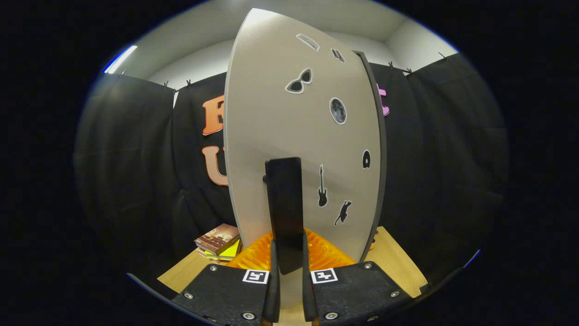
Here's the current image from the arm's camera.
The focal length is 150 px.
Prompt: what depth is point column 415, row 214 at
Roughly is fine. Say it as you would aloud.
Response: twenty-eight inches

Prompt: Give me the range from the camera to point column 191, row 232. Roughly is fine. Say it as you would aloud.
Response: thirty-one inches

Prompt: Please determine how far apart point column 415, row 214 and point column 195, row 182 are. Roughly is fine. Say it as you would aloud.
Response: sixty inches

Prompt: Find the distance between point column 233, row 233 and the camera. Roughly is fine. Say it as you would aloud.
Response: twenty-five inches

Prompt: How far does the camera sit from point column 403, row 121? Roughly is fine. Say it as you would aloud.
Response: twenty-eight inches

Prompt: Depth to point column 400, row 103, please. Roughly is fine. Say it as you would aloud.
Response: twenty-eight inches

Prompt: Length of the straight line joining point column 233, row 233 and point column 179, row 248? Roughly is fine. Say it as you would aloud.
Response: twenty-four inches

